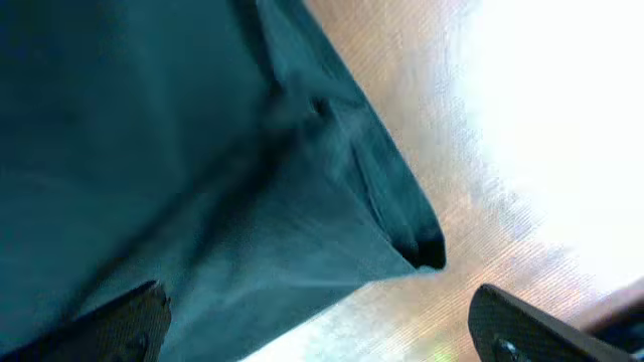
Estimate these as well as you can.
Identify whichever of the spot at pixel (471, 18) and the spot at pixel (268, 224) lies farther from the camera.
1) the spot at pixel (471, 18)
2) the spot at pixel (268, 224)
2

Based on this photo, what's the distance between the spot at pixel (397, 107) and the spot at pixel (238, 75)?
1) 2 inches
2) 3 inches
2

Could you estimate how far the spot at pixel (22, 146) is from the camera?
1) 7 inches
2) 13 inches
1

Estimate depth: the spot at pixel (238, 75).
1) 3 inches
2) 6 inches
2

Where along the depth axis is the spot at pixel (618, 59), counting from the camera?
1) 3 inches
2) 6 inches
2

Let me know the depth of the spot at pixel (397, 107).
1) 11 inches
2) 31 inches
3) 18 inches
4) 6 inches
4

